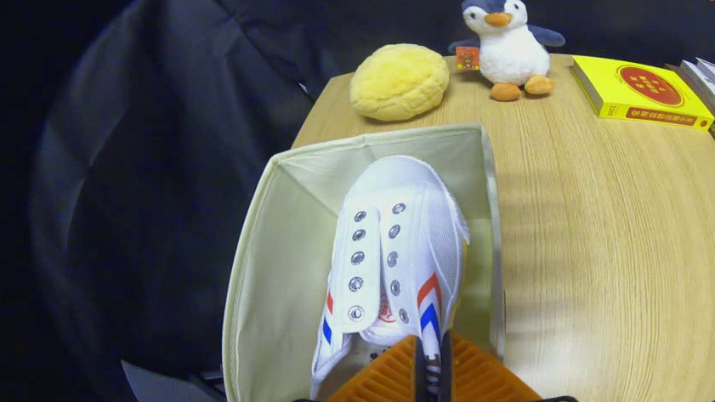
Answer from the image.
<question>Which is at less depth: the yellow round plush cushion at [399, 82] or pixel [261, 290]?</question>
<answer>pixel [261, 290]</answer>
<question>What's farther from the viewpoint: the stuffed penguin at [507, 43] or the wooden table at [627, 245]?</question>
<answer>the stuffed penguin</answer>
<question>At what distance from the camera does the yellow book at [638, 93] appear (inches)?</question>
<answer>9.4 in</answer>
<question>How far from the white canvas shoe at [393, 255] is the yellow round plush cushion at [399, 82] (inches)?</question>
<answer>12.3 in</answer>
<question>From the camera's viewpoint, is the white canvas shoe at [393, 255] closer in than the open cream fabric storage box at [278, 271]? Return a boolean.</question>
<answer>true</answer>
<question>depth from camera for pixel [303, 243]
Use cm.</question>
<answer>28.1 cm</answer>
